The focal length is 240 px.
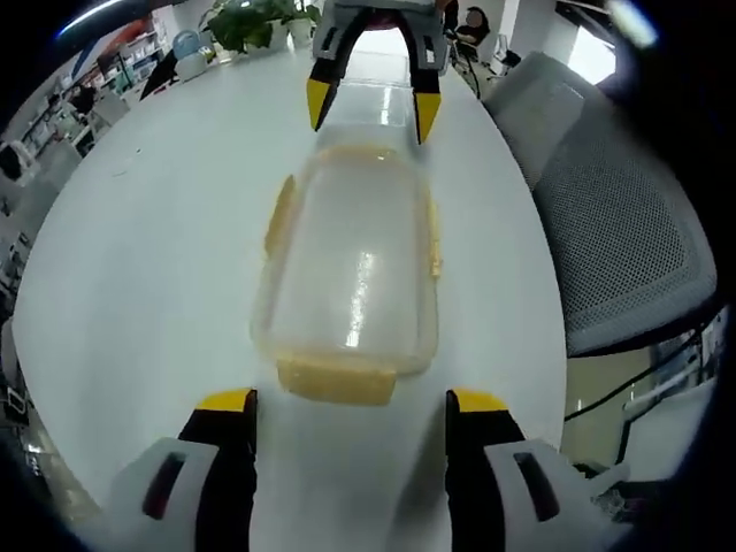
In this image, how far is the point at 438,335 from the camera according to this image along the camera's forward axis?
0.141 metres

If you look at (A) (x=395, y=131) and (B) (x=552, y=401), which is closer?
(B) (x=552, y=401)

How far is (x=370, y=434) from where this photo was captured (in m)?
0.116

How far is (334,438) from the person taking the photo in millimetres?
114

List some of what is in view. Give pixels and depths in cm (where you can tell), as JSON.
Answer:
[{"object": "white table", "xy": [150, 265]}, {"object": "yellow latch", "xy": [337, 380], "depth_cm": 12.7}, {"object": "grey mesh chair", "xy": [621, 230]}, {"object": "clear plastic container", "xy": [351, 282]}]

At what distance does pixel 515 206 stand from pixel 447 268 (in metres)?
0.110

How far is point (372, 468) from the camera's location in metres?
0.106

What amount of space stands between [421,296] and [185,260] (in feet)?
0.605

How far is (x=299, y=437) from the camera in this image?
114 mm

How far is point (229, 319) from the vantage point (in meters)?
0.142

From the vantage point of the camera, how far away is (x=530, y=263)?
0.164 m

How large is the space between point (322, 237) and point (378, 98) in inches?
10.18

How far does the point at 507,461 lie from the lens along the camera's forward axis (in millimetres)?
48

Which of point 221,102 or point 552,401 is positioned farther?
point 221,102

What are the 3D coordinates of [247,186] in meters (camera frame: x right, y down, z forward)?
(-0.105, -0.084, 0.194)

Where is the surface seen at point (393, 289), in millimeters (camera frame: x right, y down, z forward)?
(19, 7, 153)

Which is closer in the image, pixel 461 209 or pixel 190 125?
pixel 461 209

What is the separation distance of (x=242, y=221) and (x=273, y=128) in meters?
0.150
